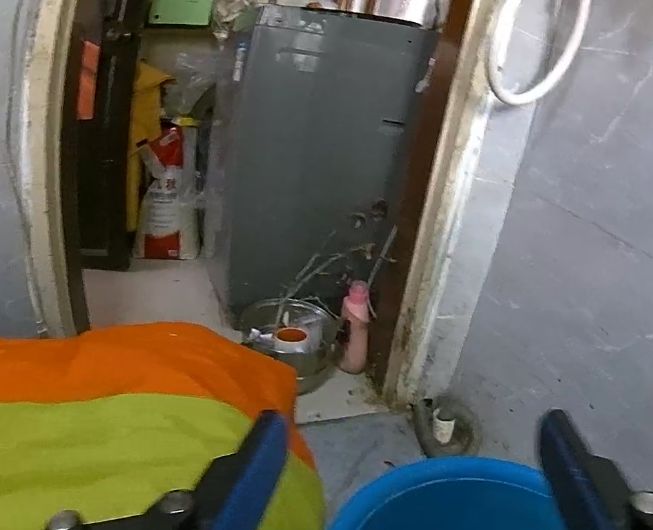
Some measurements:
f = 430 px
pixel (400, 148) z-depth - 42 inches
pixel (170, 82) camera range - 55 inches
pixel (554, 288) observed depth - 25 inches
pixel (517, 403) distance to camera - 28 inches
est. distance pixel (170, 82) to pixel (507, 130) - 48 inches
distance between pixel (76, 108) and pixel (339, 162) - 25 inches
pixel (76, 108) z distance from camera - 24 inches
